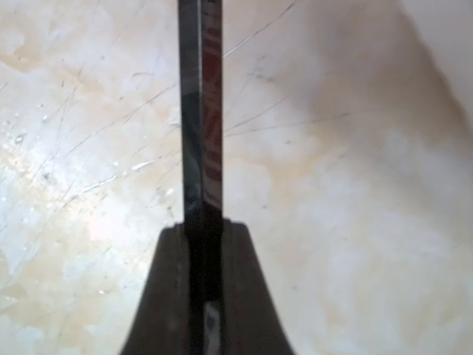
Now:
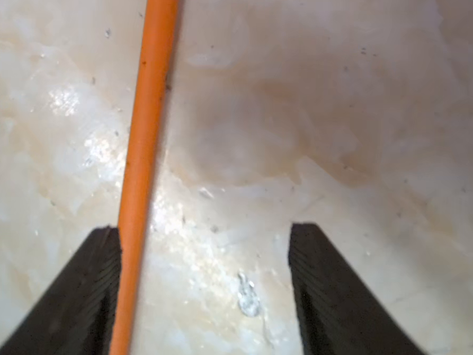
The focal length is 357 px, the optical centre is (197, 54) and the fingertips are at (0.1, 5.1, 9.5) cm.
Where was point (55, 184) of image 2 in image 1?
out of view
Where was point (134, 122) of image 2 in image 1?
out of view
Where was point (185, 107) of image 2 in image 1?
out of view
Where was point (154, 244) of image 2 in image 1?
out of view
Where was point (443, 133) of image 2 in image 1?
[82, 20]
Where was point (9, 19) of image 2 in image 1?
out of view
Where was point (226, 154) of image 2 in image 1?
out of view
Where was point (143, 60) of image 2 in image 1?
out of view
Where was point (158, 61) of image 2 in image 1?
out of view
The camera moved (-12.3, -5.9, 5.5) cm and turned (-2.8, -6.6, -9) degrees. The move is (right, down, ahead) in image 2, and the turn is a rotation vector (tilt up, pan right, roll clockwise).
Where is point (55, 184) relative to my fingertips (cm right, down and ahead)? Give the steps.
Same point in image 1: out of view, so can't triangulate
Estimated depth ≈ 14.7 cm
Right of the camera ≈ -5.8 cm
Down from the camera ≈ 5.0 cm
From the fingertips = (right, down, depth) - fingertips = (-5.8, 5.0, 14.7) - (0.1, 5.1, 9.5) = (-5.9, -0.1, 5.2) cm
Is that point where the fingertips would close? no
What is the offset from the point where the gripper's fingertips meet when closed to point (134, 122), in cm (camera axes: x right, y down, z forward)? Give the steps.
Same point in image 1: out of view, so can't triangulate
Estimated depth ≈ 13.2 cm
Right of the camera ≈ -2.3 cm
Down from the camera ≈ 2.3 cm
From the fingertips = (right, down, depth) - fingertips = (-2.3, 2.3, 13.2) - (0.1, 5.1, 9.5) = (-2.4, -2.8, 3.7) cm
Is that point where the fingertips would close? no
